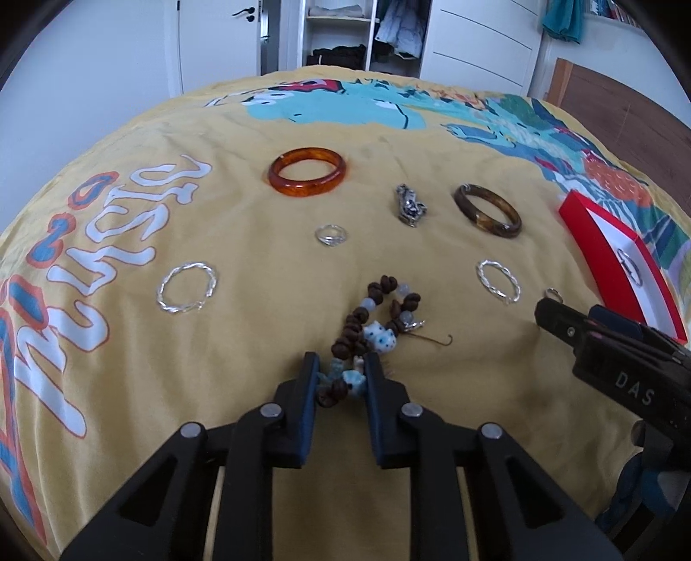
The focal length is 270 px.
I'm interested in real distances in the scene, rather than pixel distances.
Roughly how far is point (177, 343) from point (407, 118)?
1.519ft

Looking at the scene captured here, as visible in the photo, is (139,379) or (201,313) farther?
(201,313)

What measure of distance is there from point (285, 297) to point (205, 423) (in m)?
0.076

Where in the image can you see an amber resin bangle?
(308, 172)

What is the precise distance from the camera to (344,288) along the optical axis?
0.145m

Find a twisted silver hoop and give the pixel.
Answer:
[187, 287]

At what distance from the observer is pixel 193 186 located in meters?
0.202

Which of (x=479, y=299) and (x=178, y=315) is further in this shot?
(x=479, y=299)

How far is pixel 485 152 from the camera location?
317 mm

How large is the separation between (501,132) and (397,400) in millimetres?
628

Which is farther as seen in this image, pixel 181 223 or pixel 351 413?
pixel 181 223

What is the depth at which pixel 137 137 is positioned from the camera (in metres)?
0.306

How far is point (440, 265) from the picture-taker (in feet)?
0.545

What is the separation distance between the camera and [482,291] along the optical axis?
0.156m

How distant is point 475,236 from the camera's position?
194 millimetres

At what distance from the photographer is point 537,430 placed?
0.098 meters

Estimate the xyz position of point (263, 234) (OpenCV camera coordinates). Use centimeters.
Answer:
(-5.2, -3.8, 16.9)

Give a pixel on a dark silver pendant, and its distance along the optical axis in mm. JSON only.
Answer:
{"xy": [410, 206], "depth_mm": 198}

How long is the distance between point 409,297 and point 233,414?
0.342 ft

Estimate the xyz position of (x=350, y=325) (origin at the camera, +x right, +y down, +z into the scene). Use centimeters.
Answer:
(0.4, 1.7, 12.7)

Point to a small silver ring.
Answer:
[331, 235]

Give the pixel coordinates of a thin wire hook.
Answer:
(436, 339)

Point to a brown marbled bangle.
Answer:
(487, 211)
